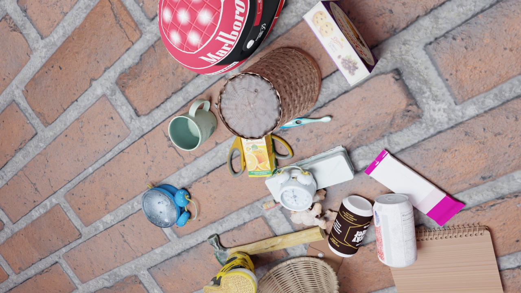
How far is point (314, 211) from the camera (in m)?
0.837
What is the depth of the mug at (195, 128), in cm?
87.0
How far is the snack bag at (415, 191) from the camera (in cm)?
78.2
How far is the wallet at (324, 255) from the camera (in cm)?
92.2
